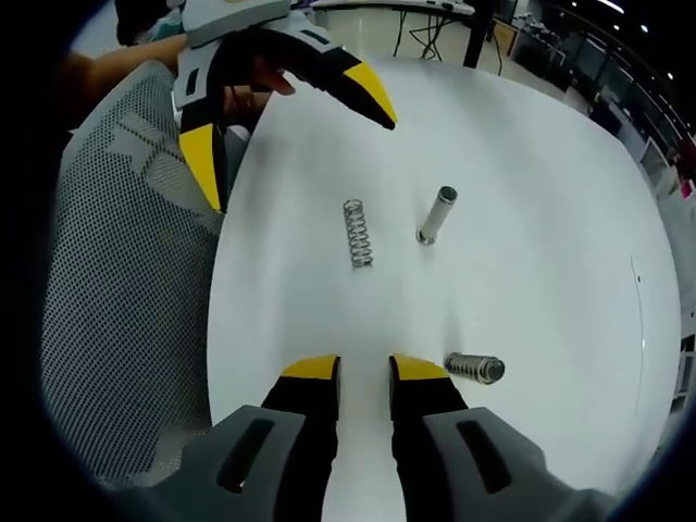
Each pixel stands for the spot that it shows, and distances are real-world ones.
What distance is there between the spot at pixel (486, 294) and the spot at pixel (384, 172)? Reply in plain English.
Answer:
The distance of the spot at pixel (486, 294) from the spot at pixel (384, 172) is about 13.8 centimetres.
does the spot at pixel (514, 285) sit closer to the lens than the spot at pixel (384, 172) does
Answer:
yes
Determine the distance from the spot at pixel (200, 182) to the spot at pixel (488, 363). Reply in plain English.
Answer:
A straight line from the spot at pixel (200, 182) to the spot at pixel (488, 363) would be 17.2 centimetres long.
Let me know the depth of the spot at pixel (200, 182). Reply in plain English.
Answer:
The spot at pixel (200, 182) sits 9.6 centimetres from the camera.
In the actual world, the spot at pixel (213, 281) is how far from the spot at pixel (233, 280)? Reply in plain English.
Answer:
distance from the spot at pixel (213, 281) to the spot at pixel (233, 280) is roughly 2.1 centimetres
